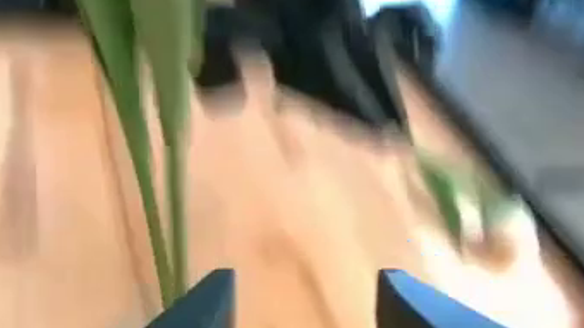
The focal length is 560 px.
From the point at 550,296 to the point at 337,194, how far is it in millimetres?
185

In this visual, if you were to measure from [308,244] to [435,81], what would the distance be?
12.33 inches

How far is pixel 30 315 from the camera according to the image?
0.300 metres

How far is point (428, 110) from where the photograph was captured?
2.003 ft

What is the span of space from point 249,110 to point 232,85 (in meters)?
0.178

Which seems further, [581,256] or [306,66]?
[581,256]

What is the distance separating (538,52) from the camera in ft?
10.659

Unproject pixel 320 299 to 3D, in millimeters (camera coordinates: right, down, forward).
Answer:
(19, 91, 370)

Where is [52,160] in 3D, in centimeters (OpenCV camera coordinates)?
(-17.3, -0.2, 39.5)

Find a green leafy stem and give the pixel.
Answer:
[134, 90]

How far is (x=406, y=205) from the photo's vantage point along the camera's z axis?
474mm

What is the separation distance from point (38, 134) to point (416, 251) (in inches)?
11.87

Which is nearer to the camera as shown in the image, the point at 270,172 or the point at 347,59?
the point at 347,59

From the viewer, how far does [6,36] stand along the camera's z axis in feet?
1.623

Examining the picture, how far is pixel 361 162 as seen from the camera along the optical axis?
50.3 cm

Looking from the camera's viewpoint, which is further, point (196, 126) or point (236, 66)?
point (196, 126)

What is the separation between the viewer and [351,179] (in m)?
0.479

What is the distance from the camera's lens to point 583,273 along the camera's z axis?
1.507ft
